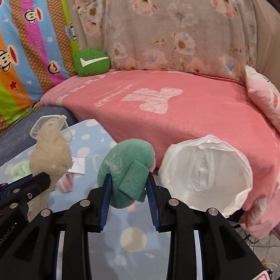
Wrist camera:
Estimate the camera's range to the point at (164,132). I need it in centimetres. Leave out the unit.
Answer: 44.4
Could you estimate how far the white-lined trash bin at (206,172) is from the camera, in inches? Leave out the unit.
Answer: 16.5
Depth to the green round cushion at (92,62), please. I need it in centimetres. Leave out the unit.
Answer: 104.3
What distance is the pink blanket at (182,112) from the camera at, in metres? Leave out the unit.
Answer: 0.463
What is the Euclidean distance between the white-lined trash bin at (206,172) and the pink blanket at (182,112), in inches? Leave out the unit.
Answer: 9.1
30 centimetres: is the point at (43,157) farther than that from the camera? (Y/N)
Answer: N.
